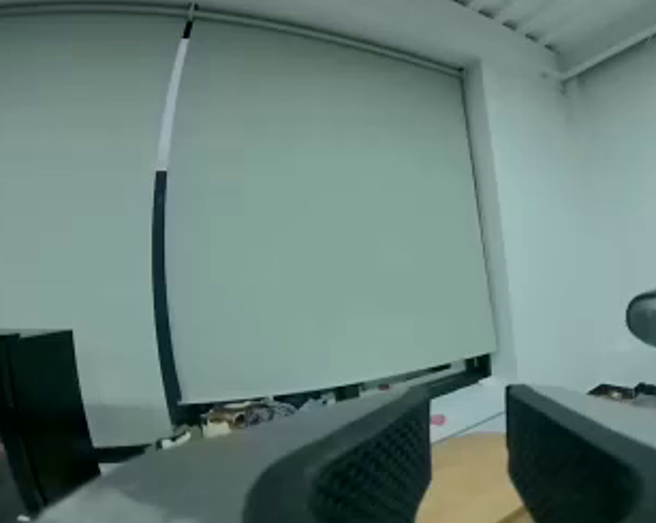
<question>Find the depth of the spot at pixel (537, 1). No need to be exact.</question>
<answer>approx. 136 centimeters</answer>
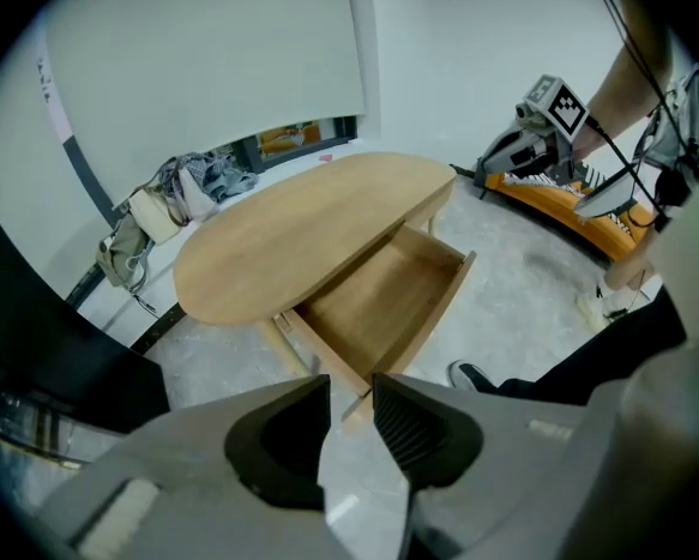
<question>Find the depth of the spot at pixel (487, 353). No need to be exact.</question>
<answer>approx. 56 centimeters</answer>
